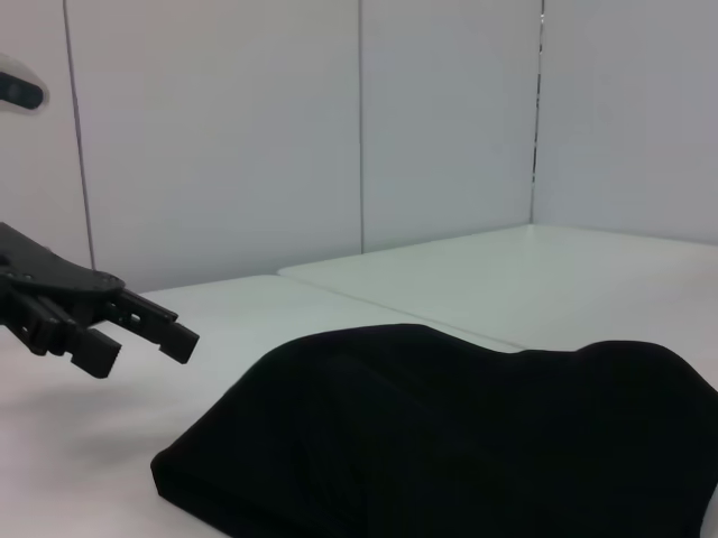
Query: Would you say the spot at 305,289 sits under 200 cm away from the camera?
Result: yes
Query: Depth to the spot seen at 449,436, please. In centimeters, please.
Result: approx. 40.9 cm
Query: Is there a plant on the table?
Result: No, there is no plant on the table.
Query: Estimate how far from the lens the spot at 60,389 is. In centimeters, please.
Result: approx. 53.4 cm
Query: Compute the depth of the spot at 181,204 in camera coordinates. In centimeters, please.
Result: approx. 88.5 cm
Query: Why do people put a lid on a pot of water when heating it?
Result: A lid traps heat and steam, so the water boils sooner.
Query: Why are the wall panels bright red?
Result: The wall panels aren't red; they are a pale whitish grey.
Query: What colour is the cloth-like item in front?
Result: It is black.
